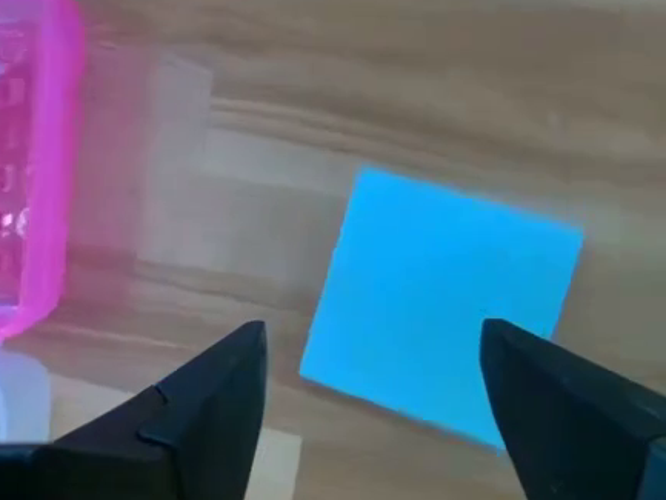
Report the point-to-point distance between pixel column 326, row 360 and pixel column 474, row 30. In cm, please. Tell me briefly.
12.5 centimetres or so.
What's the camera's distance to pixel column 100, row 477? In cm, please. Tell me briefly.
Roughly 4.3 centimetres from the viewpoint.
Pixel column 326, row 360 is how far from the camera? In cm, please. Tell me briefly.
The depth is 17.5 centimetres.
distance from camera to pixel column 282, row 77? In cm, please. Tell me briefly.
Its depth is about 18.1 centimetres.
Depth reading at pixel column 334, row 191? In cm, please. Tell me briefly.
It's roughly 17.9 centimetres from the lens.
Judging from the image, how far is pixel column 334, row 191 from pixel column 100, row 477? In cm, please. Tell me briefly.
Estimated: 14.4 centimetres.
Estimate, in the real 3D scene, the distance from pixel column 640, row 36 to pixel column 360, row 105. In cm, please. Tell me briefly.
It's about 9.4 centimetres.
